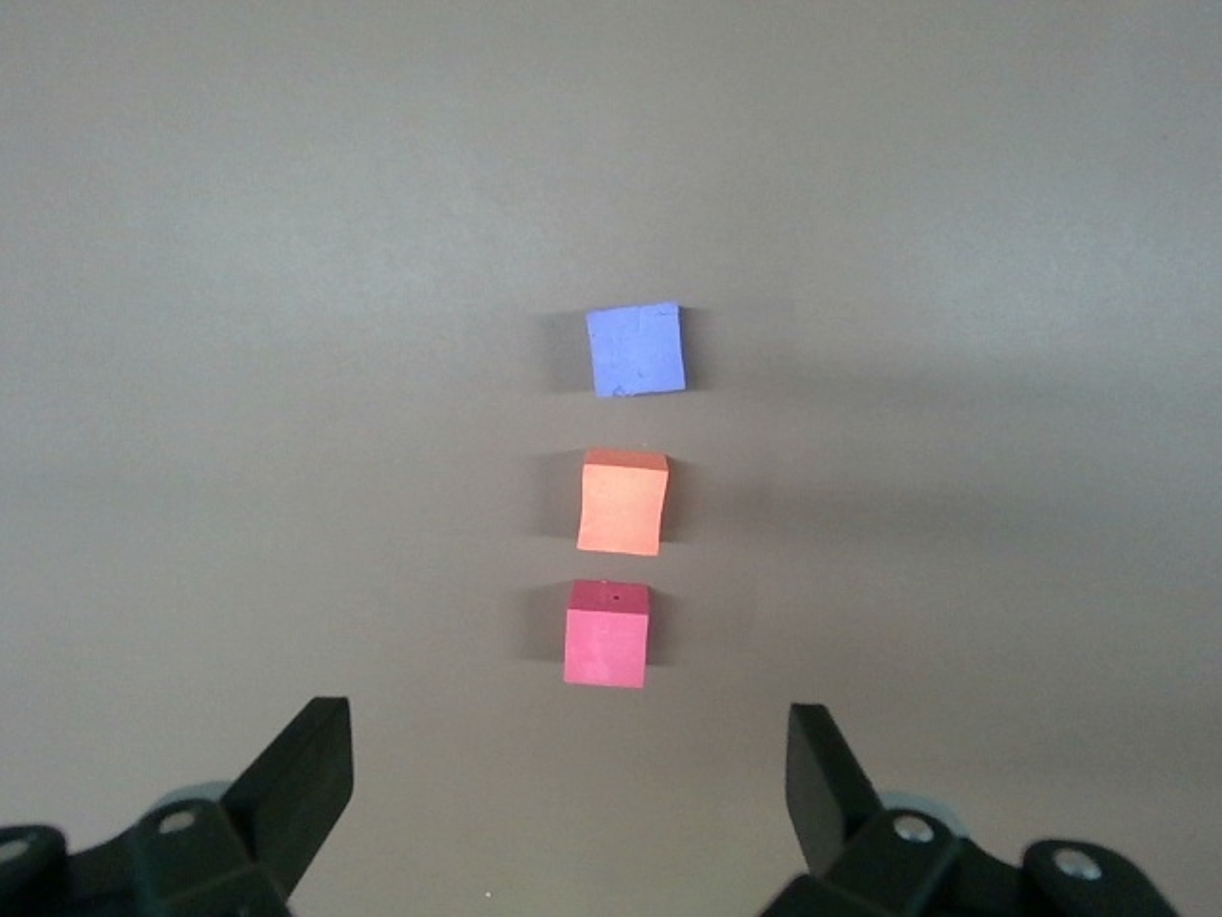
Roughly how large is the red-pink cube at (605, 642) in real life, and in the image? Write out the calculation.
True size ≈ 7.7 cm
Edge pixels: (603, 684), (610, 583)
Size in the image = √((610 - 603)² + (684 - 583)²) = 101 px
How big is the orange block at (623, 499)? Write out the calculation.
True size ≈ 7.2 cm
Edge pixels: (619, 551), (627, 452)
Size in the image = √((627 - 619)² + (551 - 452)²) = 99 px
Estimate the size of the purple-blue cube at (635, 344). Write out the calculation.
True size ≈ 6.0 cm
Edge pixels: (632, 305), (641, 395)
Size in the image = √((641 - 632)² + (395 - 305)²) = 90 px
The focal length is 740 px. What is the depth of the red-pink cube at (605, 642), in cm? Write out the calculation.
Distance = focal length × true size / size in the image = 740 × 7.7 / 101 = 56.4 cm
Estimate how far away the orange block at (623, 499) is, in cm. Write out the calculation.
Distance = focal length × true size / size in the image = 740 × 7.2 / 99 = 53.8 cm
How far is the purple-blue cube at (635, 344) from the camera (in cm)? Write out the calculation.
Distance = focal length × true size / size in the image = 740 × 6.0 / 90 = 49.3 cm
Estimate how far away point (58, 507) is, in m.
0.596
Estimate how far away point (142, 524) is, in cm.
59.8
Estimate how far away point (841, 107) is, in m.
0.523
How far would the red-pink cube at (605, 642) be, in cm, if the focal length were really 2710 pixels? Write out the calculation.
Distance = focal length × true size / size in the image = 2710 × 7.7 / 101 = 206.6 cm
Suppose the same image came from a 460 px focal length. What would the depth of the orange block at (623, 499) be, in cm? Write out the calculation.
Distance = focal length × true size / size in the image = 460 × 7.2 / 99 = 33.5 cm
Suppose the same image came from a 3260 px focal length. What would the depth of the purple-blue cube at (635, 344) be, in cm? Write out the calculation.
Distance = focal length × true size / size in the image = 3260 × 6.0 / 90 = 217.3 cm
